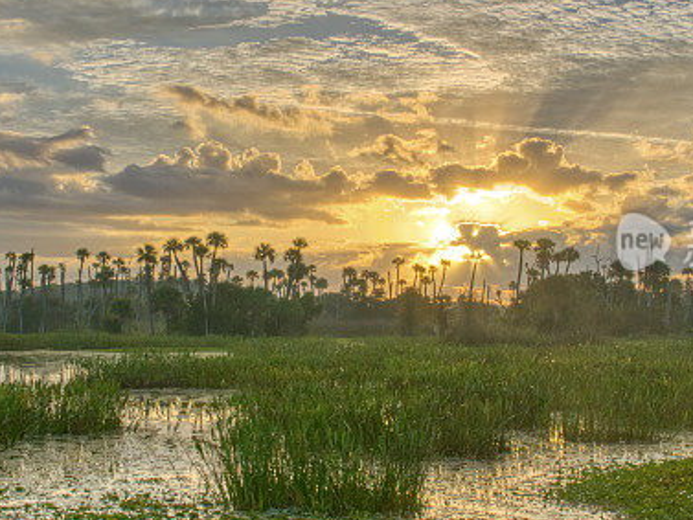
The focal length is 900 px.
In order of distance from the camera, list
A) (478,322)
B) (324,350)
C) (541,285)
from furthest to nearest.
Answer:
(541,285) > (478,322) > (324,350)

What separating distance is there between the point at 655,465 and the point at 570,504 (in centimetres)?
305

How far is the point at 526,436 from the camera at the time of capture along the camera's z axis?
20.9 meters

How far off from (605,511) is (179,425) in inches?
484

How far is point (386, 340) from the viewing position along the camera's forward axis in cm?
5759

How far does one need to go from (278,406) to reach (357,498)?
5304mm

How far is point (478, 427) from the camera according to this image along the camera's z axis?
18188mm

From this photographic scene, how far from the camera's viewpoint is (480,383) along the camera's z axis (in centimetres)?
2222

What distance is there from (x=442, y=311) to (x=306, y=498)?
54.9 meters

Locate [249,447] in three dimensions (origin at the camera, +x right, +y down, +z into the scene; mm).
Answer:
(-1472, 2811, 13422)

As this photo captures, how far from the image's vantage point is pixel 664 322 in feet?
255

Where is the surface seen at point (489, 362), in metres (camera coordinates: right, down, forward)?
(4.73, 3.43, 30.31)

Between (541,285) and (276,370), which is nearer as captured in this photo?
(276,370)

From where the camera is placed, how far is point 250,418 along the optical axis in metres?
15.1

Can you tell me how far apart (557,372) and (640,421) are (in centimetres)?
575

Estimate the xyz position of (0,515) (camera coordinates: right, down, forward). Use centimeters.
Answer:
(-501, 370, 1275)

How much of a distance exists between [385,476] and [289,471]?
1578mm

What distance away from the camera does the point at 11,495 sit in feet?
46.6

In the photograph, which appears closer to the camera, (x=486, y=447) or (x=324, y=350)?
(x=486, y=447)

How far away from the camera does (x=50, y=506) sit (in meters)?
13.4

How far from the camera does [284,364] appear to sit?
33472 mm

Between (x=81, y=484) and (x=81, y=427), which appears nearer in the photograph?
(x=81, y=484)

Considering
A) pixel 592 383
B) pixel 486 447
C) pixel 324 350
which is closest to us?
pixel 486 447
